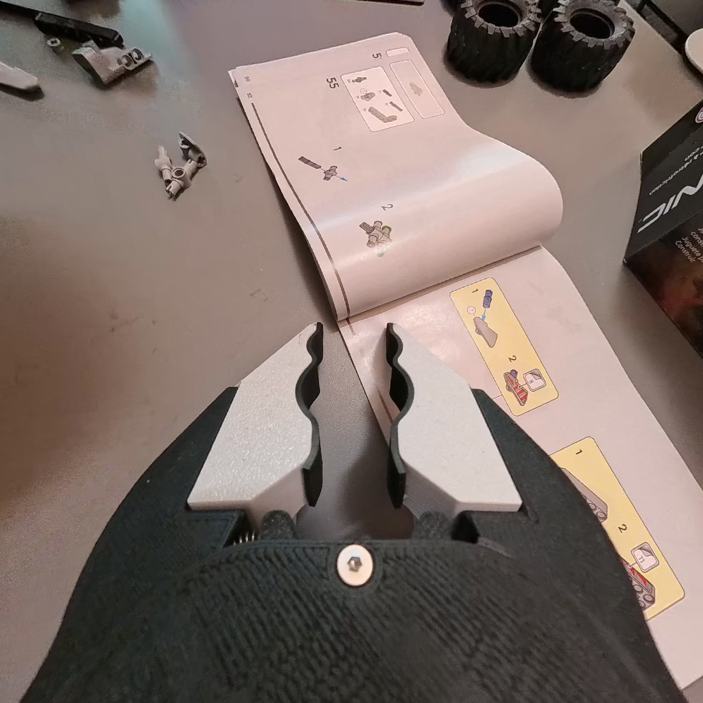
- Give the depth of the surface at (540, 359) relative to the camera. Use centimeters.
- 15.4 cm.
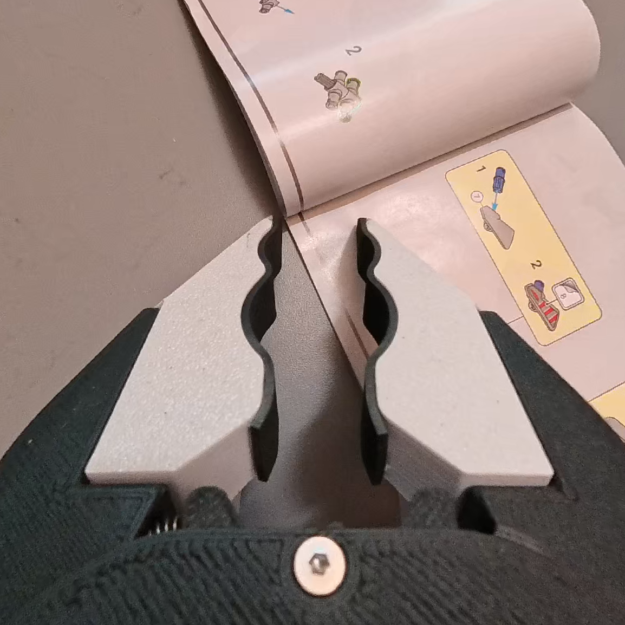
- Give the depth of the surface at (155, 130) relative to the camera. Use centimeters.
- 15.7 cm.
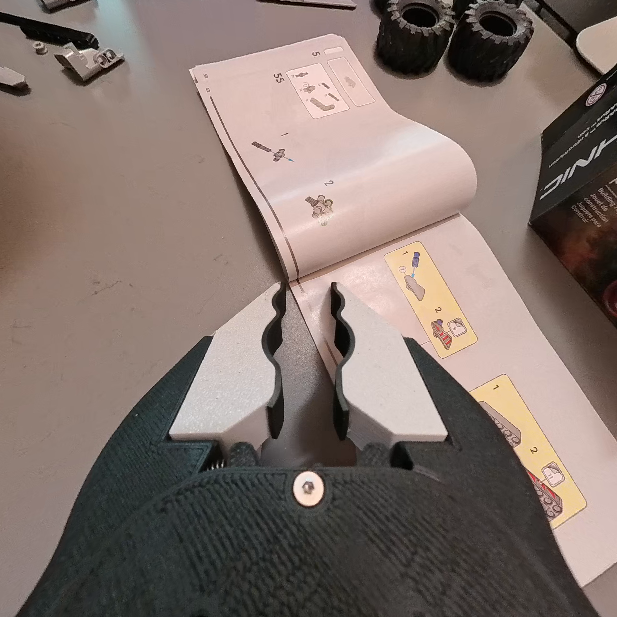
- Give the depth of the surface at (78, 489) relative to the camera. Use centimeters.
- 12.2 cm.
